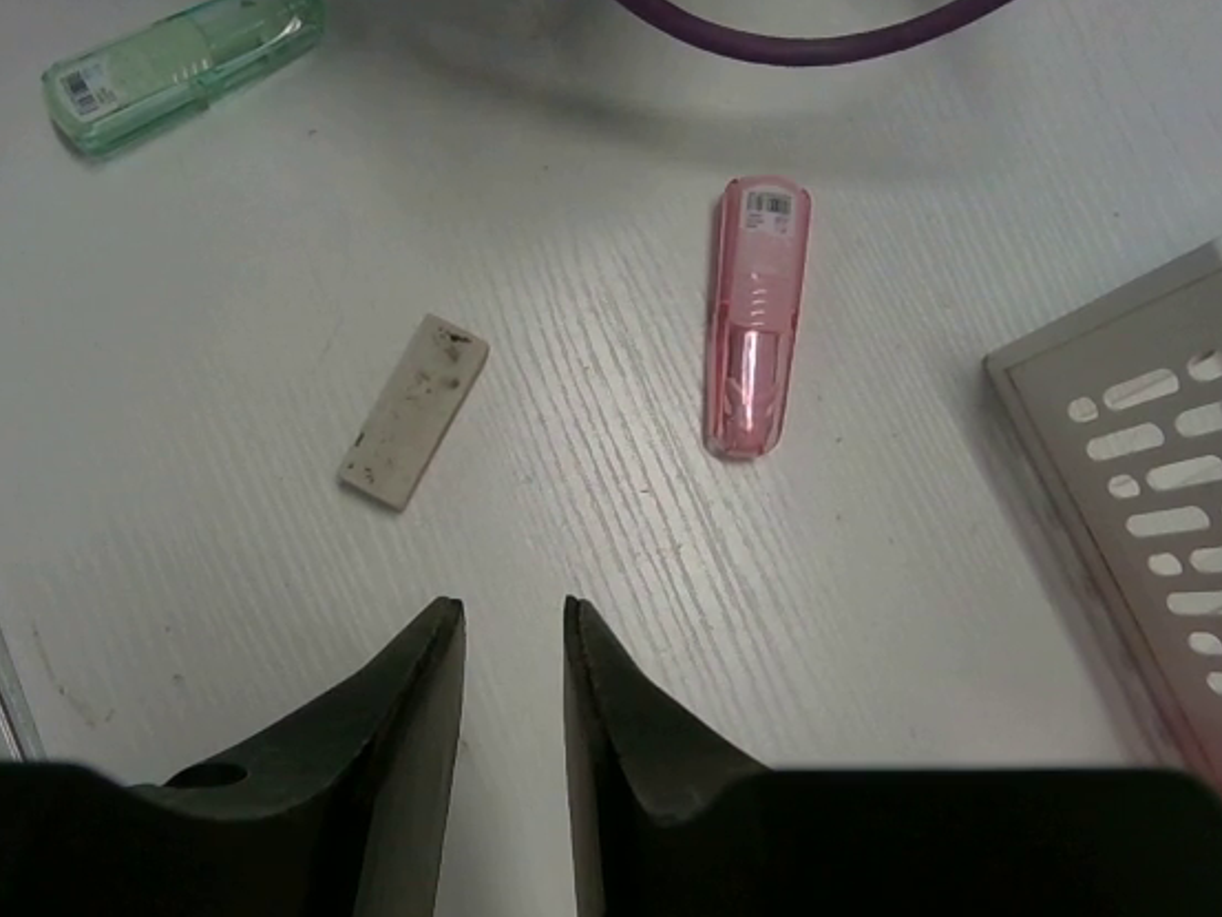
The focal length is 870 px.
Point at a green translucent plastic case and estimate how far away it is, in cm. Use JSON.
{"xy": [184, 65], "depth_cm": 25.2}
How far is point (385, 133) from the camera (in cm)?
26.4
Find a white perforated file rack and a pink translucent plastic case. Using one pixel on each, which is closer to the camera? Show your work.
White perforated file rack: pixel (1167, 465), depth ≈ 22.2 cm
Pink translucent plastic case: pixel (754, 317), depth ≈ 25.4 cm
Compare the depths: 22.2 < 25.4
Closer: white perforated file rack
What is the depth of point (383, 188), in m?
0.26
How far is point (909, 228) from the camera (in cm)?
27.3
